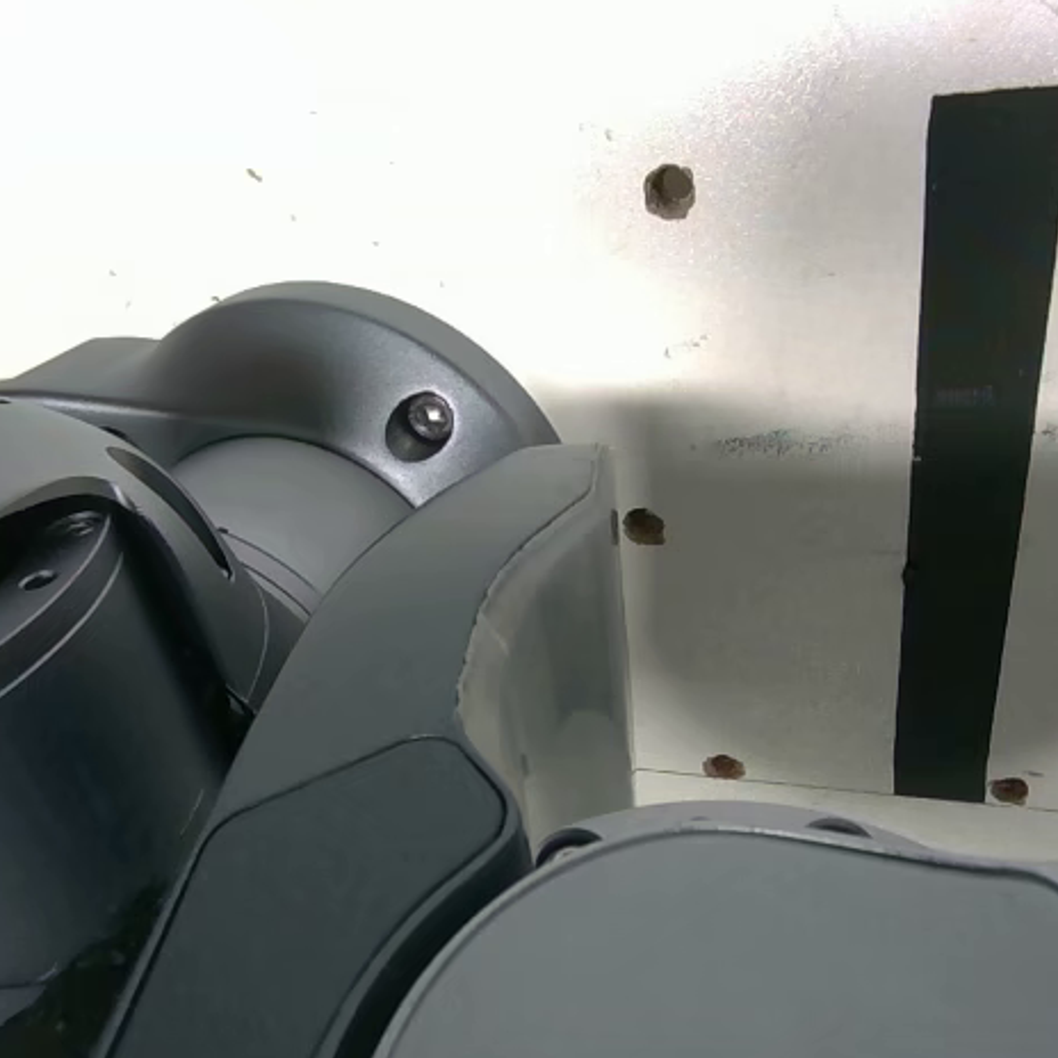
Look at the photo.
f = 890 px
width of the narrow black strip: 2 centimetres
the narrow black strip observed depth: 13 centimetres
